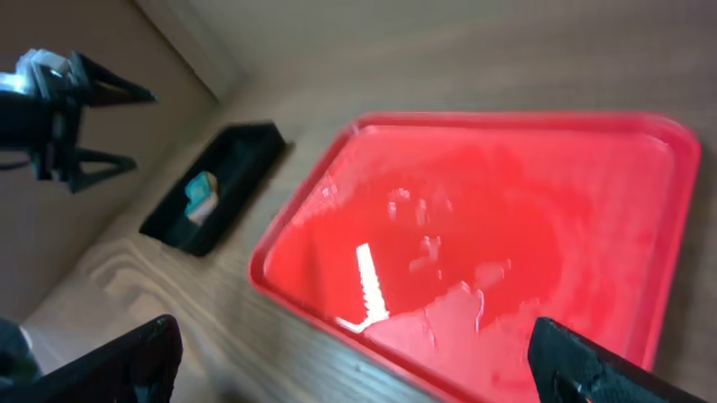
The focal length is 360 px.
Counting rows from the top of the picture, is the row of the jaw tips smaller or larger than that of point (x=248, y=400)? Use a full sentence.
The row number is smaller for the jaw tips.

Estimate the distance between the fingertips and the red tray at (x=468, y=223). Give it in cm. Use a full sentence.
The Euclidean distance from the gripper fingertips to the red tray at (x=468, y=223) is 29.0 cm.

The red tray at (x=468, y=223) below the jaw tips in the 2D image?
No.

